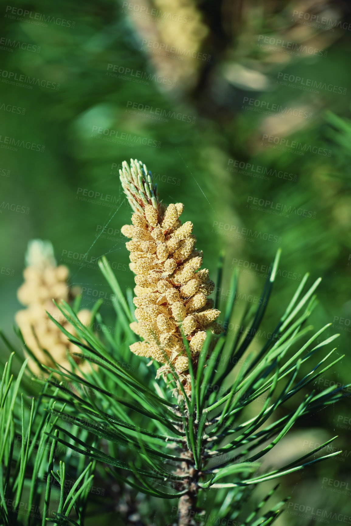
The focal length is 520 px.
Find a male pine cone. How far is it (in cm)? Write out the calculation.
Position in the image: (165, 277)
Edges: (140, 162), (187, 390)
Apparent size = √((187 - 140)² + (390 - 162)²) = 233 px
Physical size ≈ 6.0 cm
Depth = focal length × physical size / apparent size = 520 × 6.0 / 233 = 13.4 cm
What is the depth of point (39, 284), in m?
0.197
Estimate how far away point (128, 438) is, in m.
0.130
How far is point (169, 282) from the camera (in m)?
0.136
